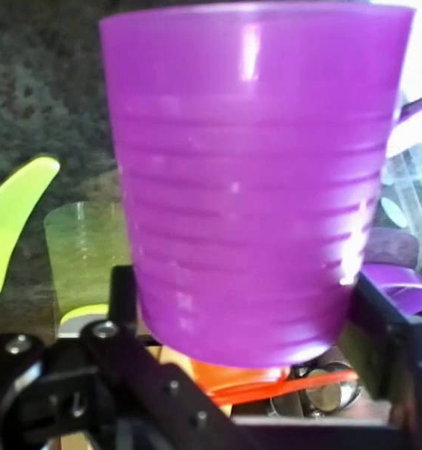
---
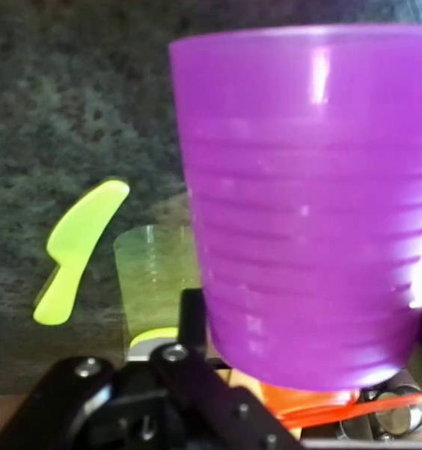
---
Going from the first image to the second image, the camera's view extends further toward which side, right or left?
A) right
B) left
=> B
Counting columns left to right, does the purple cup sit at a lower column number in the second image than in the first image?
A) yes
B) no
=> B
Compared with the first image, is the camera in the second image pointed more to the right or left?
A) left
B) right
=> A
